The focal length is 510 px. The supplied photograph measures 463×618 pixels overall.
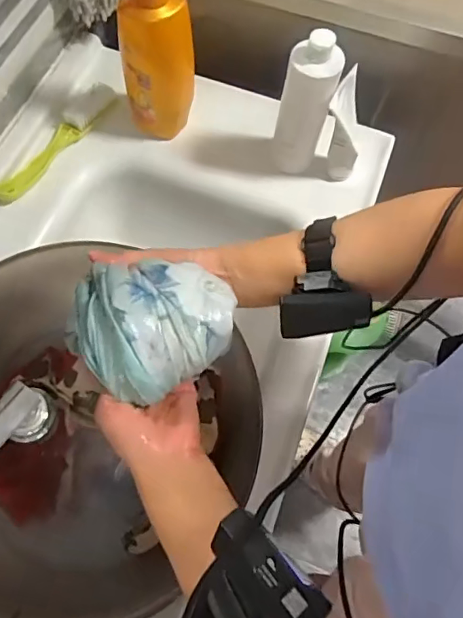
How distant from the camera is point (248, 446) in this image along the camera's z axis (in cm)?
58.0

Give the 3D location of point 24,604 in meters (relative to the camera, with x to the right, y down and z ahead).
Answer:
(-0.190, 0.263, 0.459)

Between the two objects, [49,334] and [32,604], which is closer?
[32,604]

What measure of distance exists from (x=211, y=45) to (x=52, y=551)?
724 mm

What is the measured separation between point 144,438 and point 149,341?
0.078 metres

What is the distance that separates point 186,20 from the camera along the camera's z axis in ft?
1.851

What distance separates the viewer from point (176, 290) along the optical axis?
398 mm

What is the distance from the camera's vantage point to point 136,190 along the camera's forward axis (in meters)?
0.737

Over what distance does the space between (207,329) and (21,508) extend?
1.107 feet

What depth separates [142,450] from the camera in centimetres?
39.7

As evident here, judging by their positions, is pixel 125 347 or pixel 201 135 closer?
pixel 125 347

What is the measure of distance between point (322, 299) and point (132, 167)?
1.347ft

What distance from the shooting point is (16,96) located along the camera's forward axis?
0.651m

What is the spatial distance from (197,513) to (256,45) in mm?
663

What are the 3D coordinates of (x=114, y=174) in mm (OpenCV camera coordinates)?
(-173, -196, 702)

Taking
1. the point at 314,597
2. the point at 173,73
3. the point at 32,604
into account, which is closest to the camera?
the point at 314,597

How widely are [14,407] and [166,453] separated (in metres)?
0.135

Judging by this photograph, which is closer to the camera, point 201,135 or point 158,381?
point 158,381

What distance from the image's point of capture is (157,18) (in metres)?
0.537

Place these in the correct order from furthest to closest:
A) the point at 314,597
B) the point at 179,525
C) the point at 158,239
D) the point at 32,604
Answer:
the point at 158,239 > the point at 32,604 > the point at 179,525 > the point at 314,597

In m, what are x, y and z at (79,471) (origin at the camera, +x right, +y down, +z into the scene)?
(-0.181, 0.185, 0.586)

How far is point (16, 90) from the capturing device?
2.124ft

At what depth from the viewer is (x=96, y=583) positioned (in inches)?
20.33
